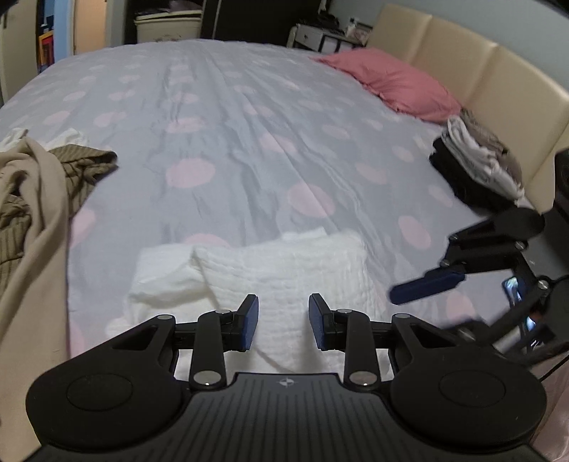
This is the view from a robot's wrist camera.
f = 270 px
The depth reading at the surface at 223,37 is 171.7 centimeters.
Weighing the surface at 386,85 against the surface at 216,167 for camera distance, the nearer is the surface at 216,167.
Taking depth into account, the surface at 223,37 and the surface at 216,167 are 210.1 centimeters apart.
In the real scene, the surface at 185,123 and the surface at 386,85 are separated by 86.4 centimeters, point to point.
